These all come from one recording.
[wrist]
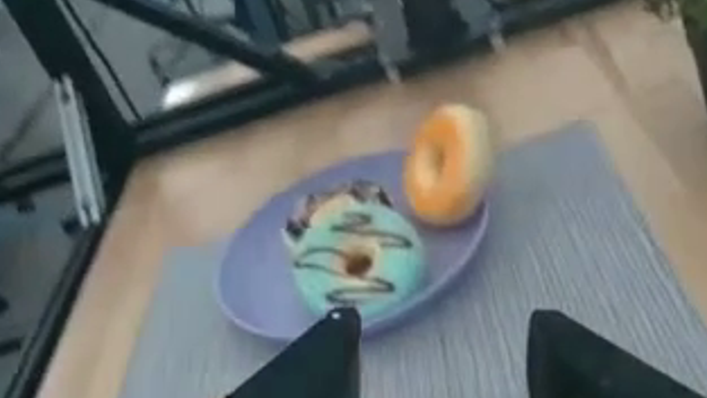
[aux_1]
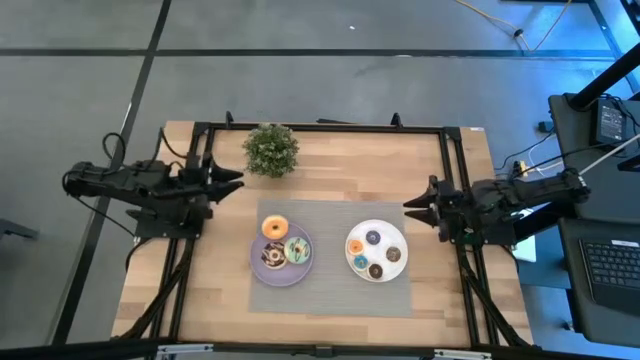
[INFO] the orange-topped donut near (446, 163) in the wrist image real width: 6.0 centimeters
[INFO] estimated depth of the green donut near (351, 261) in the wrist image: 45.8 centimeters
